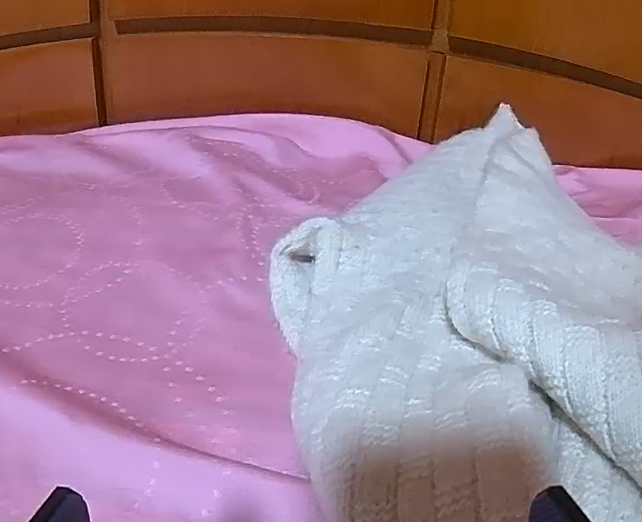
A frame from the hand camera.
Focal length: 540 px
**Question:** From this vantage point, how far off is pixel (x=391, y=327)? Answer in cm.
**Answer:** 25.2 centimetres.

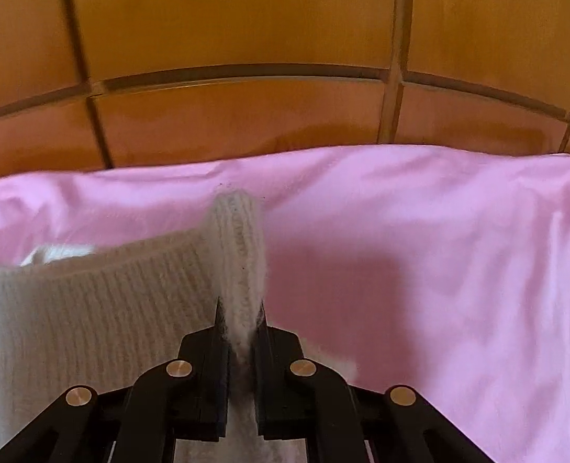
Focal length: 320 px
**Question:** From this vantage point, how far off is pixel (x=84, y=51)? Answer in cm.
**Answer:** 27.8 centimetres.

